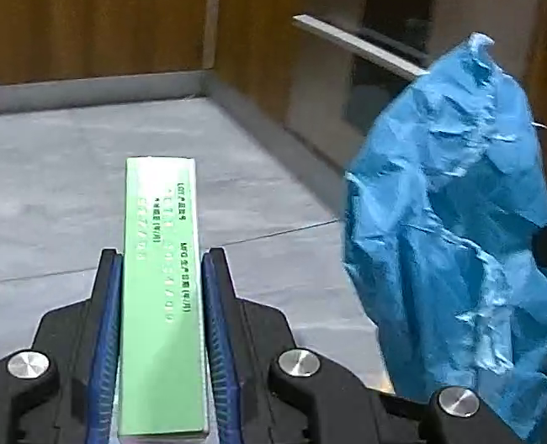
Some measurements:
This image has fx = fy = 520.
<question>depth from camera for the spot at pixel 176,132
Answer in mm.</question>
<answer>Around 1418 millimetres.</answer>
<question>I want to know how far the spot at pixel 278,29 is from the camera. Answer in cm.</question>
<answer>Around 120.9 centimetres.</answer>
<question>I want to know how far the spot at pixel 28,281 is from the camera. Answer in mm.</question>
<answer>Around 830 millimetres.</answer>
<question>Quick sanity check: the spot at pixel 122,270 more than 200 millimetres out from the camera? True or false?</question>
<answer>False.</answer>
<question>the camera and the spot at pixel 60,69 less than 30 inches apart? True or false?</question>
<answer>False.</answer>
